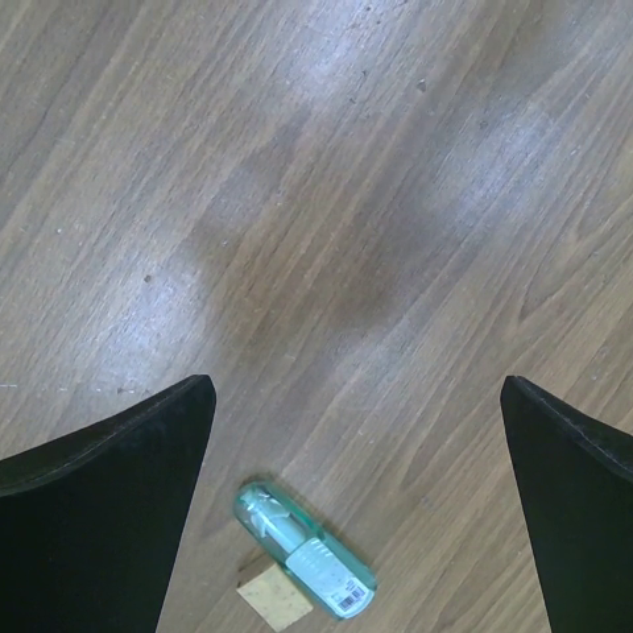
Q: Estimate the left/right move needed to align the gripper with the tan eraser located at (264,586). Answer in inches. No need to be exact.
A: Just about 2 inches to the left.
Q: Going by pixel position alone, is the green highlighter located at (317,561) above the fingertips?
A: No.
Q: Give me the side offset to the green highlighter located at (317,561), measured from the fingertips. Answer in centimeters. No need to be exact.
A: Maybe 2 centimeters to the left.
